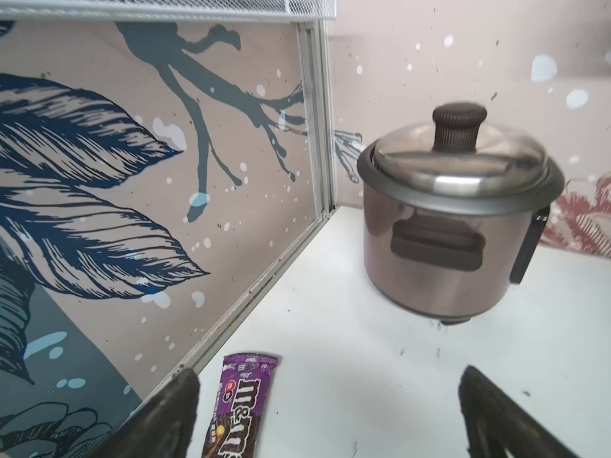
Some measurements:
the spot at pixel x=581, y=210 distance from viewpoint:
0.397 m
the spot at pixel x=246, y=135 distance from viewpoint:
0.413 m
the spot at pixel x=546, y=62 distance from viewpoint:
0.345 m
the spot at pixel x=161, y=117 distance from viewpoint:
0.307 m
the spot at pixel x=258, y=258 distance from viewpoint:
0.491 m
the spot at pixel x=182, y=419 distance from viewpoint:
0.090 m
